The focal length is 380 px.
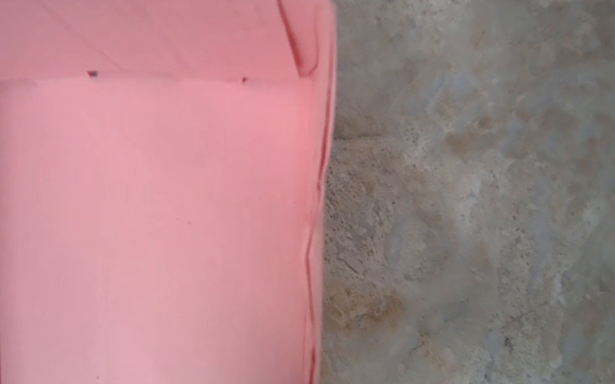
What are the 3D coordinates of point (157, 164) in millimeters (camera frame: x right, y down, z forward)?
(-44, -7, 109)

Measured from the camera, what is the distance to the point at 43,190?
0.110m

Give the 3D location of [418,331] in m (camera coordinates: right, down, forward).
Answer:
(0.038, 0.046, 0.132)

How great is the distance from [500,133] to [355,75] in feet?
0.174

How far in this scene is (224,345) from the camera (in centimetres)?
11.3

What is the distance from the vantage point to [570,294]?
13.7 cm

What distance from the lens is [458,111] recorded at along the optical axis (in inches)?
5.12

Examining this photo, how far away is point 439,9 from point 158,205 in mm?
107

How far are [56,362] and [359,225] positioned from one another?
0.336ft

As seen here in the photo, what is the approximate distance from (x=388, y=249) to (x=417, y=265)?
0.46 inches

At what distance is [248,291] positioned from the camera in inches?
4.40

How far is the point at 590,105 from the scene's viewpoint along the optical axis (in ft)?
0.441

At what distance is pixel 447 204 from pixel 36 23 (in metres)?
0.123

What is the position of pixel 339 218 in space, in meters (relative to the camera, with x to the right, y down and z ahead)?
(0.010, 0.009, 0.127)

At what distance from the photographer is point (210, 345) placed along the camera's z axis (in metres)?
0.112

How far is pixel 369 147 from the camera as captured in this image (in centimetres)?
12.8

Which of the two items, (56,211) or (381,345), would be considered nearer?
(56,211)

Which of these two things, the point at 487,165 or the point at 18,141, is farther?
the point at 487,165

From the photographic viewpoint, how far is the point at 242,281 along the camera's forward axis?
0.366 feet

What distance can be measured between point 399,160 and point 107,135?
0.297 ft

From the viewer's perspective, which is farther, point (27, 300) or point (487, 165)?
point (487, 165)
